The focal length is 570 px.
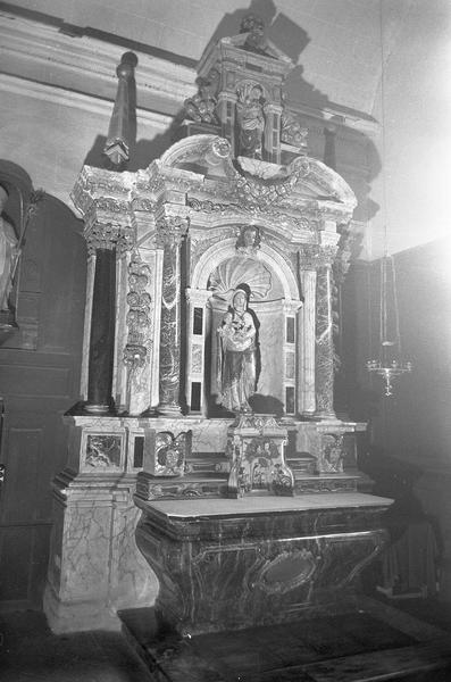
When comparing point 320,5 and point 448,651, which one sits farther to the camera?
point 320,5

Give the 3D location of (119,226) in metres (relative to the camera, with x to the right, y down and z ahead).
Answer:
(-1.04, -1.12, 5.63)

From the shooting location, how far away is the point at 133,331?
18.0ft

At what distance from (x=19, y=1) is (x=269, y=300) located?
420cm

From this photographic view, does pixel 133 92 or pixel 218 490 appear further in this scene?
pixel 133 92

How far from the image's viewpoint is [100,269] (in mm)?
5586

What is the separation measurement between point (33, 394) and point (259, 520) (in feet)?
8.52

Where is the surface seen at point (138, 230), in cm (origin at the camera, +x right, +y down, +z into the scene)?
(-86, -109, 564)

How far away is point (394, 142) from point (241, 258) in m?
3.12

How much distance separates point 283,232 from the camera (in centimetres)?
615

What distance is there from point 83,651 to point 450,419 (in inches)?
171

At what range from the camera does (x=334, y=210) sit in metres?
6.18

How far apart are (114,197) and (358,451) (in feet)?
13.4

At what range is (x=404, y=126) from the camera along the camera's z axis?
7.50 m

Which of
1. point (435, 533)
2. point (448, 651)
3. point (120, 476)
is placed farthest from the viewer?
point (435, 533)

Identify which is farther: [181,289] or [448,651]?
[181,289]

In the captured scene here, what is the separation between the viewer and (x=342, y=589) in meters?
5.08

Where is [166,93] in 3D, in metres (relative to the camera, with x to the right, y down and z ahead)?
(-0.70, -2.91, 6.73)

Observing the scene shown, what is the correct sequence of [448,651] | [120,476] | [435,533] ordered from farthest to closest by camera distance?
1. [435,533]
2. [120,476]
3. [448,651]

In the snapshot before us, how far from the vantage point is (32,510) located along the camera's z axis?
18.2 ft

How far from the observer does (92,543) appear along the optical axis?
16.5 feet

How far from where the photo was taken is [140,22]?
659 centimetres

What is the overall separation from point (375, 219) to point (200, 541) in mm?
5073
